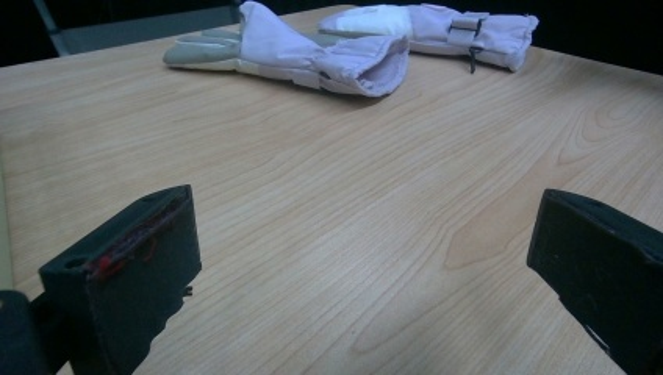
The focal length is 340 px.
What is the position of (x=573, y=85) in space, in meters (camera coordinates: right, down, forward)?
(0.233, -0.100, 0.326)

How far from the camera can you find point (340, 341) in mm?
130

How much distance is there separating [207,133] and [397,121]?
0.485ft

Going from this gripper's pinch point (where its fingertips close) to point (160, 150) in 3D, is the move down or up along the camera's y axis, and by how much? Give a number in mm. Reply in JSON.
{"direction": "up", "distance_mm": 33}

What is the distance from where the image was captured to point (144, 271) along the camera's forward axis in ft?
0.21

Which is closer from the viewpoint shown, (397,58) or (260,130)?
(260,130)

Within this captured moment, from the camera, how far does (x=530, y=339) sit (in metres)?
0.13

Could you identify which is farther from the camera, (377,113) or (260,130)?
(377,113)

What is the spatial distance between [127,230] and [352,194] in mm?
145

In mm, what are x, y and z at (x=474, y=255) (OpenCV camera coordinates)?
(69, 33, 164)

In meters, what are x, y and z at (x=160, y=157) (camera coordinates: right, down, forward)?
(-0.117, -0.021, 0.231)

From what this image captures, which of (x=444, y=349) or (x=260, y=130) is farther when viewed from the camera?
(x=260, y=130)

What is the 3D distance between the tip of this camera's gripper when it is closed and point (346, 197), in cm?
8.4

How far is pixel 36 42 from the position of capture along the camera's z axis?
123.7cm

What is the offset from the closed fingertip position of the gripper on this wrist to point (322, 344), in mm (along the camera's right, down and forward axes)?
(-13, 52, 16)

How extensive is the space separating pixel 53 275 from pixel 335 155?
0.619 feet

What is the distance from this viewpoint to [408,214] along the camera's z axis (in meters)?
0.19

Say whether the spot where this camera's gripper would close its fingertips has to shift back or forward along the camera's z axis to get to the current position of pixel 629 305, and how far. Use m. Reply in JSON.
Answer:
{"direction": "back", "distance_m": 0.049}

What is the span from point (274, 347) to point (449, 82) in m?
0.30

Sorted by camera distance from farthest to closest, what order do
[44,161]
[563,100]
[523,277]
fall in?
[563,100] > [44,161] > [523,277]

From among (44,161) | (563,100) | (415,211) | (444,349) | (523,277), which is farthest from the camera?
(563,100)

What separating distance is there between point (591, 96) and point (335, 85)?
233mm

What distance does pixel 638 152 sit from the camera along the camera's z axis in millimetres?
234

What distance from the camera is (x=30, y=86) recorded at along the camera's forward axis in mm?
325

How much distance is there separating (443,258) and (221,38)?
316 mm

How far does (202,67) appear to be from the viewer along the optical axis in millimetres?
352

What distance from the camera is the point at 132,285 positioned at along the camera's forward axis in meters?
0.06
